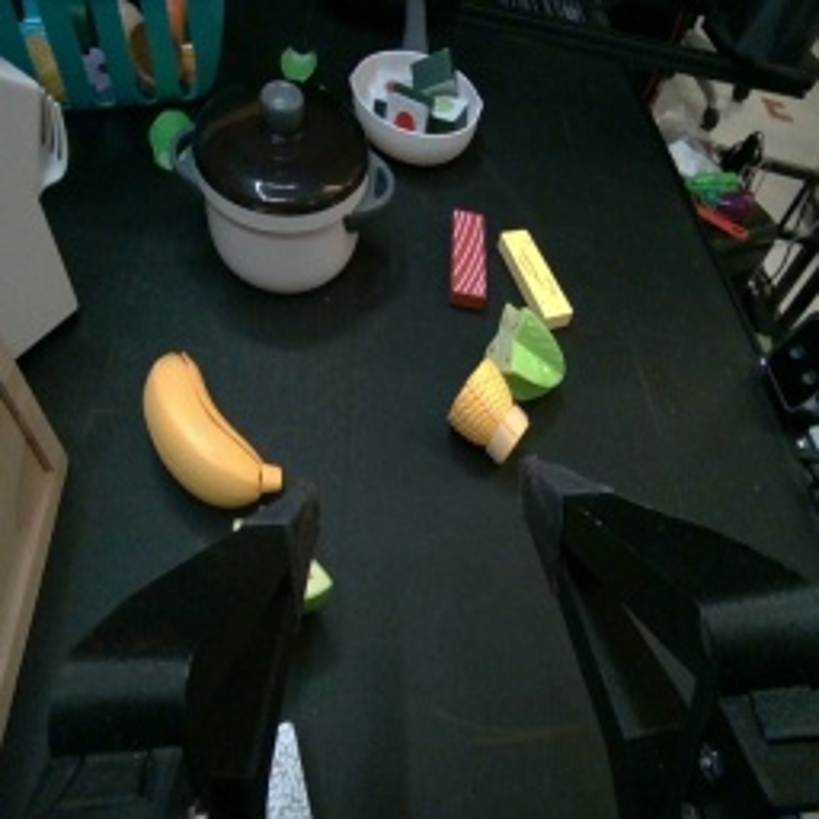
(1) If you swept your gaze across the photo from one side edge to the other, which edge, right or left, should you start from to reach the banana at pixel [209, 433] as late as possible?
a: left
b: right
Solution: b
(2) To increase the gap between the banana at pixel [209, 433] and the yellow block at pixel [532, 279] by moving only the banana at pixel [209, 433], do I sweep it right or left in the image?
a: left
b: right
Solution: a
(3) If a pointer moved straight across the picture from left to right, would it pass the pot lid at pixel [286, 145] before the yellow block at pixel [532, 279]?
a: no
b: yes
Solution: b
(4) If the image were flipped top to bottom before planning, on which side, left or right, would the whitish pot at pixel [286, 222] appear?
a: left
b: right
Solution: a
